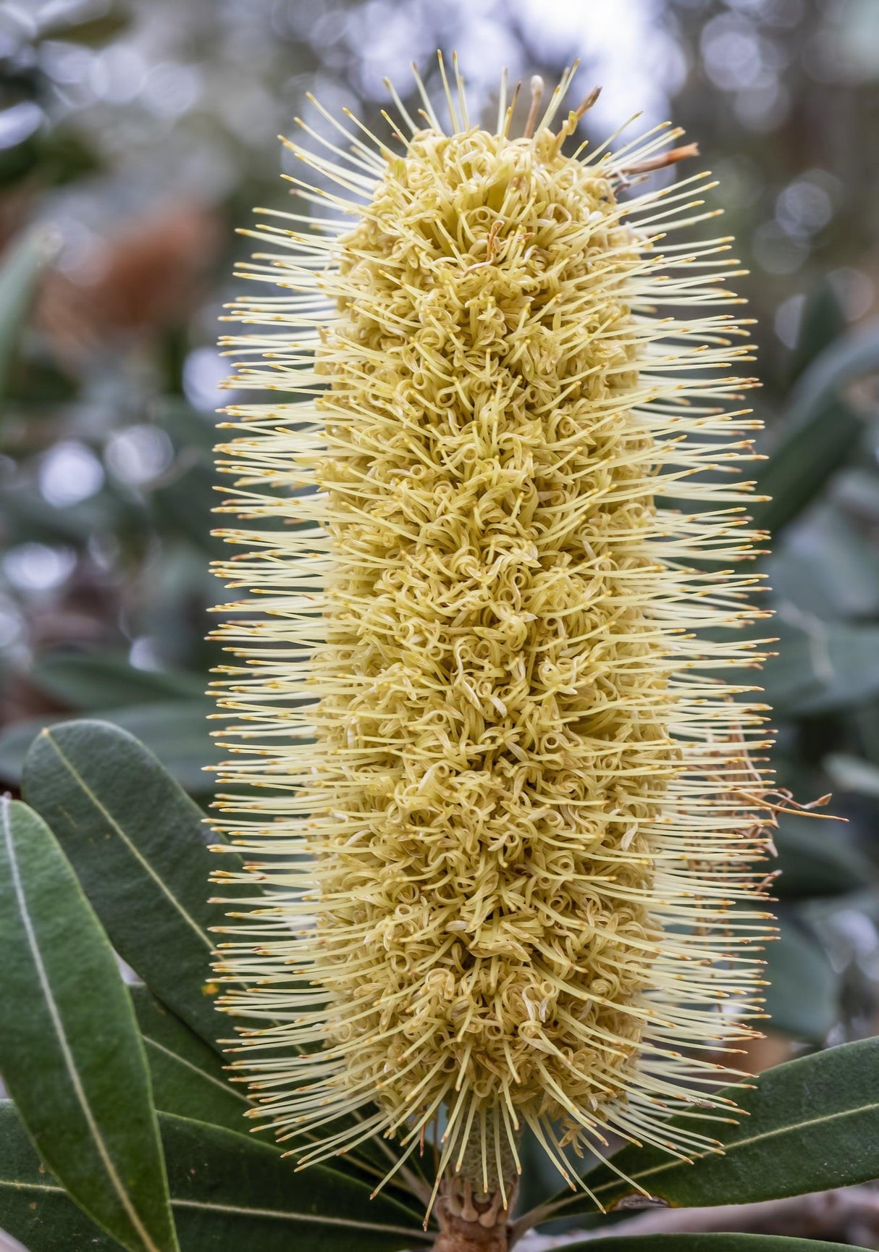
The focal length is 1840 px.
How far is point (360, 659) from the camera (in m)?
0.219
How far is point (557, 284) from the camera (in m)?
0.217
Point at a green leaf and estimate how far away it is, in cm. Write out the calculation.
Location: (135, 856)
Opposite edges: (68, 724), (221, 1032)
Size in the image = √((221 - 68)² + (1032 - 724)²) = 344 px
Actual size ≈ 4.3 cm
Depth = focal length · actual size / size in the image = 1840 · 4.3 / 344 = 23.0 cm
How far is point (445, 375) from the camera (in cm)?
21.5
